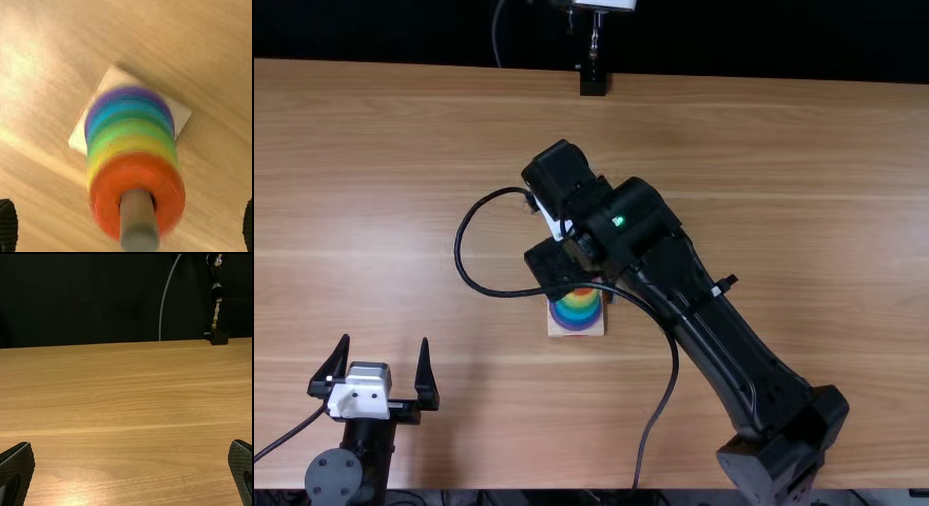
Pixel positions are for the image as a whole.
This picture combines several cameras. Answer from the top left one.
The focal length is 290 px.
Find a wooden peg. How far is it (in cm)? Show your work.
Position in the image: (138, 216)
Edges: (120, 223), (156, 223)
Span in pixels = 156 - 120 = 36 px
Physical span ~ 1.3 cm
Distance from the camera = focal length * physical span / span in pixels = 290 * 1.3 / 36 = 10.5 cm
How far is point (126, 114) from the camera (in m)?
0.188
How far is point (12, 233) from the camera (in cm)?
9.3
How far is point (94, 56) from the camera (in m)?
0.270
